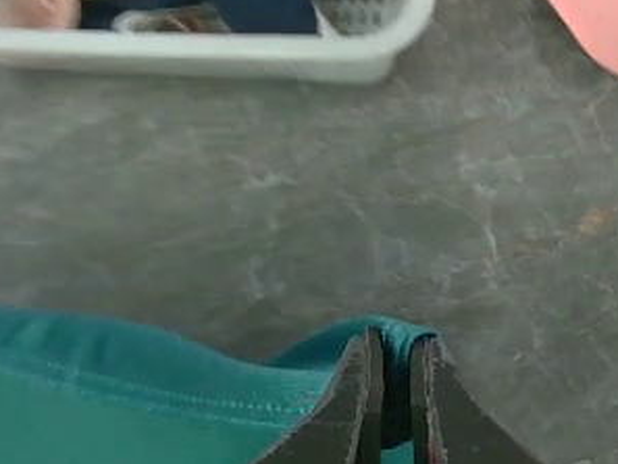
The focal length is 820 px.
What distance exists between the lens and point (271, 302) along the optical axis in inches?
19.71

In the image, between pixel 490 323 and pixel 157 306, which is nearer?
pixel 490 323

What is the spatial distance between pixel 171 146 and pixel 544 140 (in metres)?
0.24

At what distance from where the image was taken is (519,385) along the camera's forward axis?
17.81 inches

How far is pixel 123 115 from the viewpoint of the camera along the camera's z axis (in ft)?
1.85

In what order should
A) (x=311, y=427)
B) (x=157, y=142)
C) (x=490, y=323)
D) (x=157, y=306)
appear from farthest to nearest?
1. (x=157, y=142)
2. (x=157, y=306)
3. (x=490, y=323)
4. (x=311, y=427)

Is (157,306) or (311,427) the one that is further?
(157,306)

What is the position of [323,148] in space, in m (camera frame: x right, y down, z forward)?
(0.010, -0.053, 0.525)

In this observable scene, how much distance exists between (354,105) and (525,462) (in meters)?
0.46

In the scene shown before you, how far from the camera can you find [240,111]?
0.55m

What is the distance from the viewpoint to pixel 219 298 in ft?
1.67

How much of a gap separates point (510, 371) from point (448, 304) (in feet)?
0.17

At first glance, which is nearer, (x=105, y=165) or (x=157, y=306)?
(x=157, y=306)

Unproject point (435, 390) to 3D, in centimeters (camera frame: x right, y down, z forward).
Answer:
(1.8, 2.2, 11.4)

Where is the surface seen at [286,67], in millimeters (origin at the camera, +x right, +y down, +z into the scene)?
(-13, -102, 514)

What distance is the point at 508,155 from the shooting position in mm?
496

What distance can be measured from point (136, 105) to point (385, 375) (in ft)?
1.51

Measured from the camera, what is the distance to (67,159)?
0.56 m

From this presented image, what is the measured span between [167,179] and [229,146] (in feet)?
0.15

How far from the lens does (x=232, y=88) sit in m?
0.55

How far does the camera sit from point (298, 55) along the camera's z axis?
42.8 centimetres

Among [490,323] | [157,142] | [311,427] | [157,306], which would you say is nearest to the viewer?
[311,427]

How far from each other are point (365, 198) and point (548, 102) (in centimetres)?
13.0
